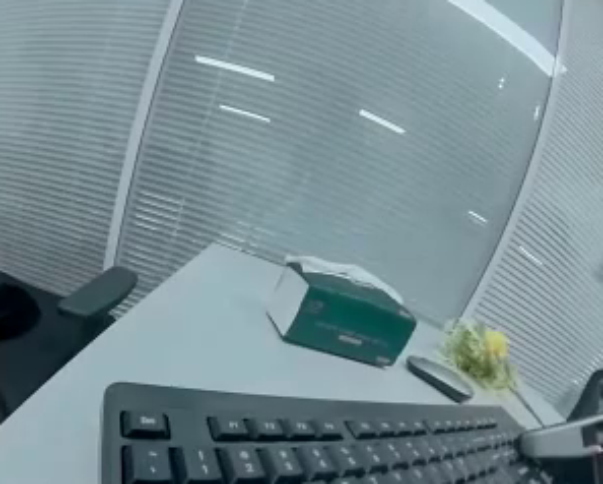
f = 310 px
Given the spot at pixel column 234, row 440 and the spot at pixel column 177, row 358, the farther one from the lens is the spot at pixel column 177, row 358.
The distance between the lens and the spot at pixel column 354, row 143 is 87.1 centimetres.
Measured point to point, the spot at pixel column 403, row 192 and the spot at pixel column 70, row 169 are 93.9 centimetres apart.
